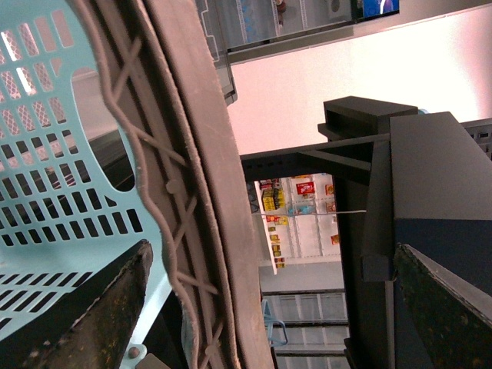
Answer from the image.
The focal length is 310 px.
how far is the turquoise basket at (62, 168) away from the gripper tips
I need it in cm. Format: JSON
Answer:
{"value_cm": 24.9}
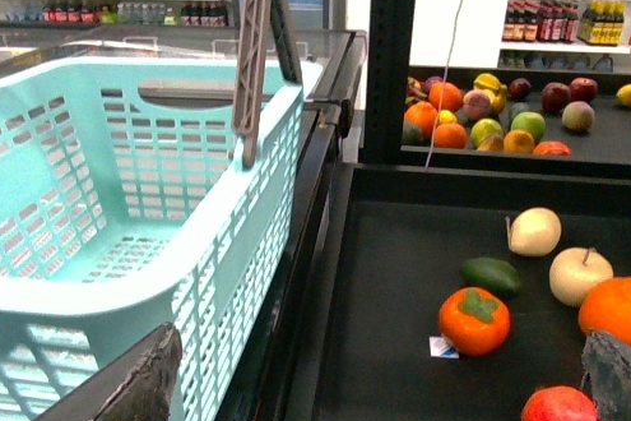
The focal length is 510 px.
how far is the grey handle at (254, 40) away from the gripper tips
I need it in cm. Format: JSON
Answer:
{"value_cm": 20.1}
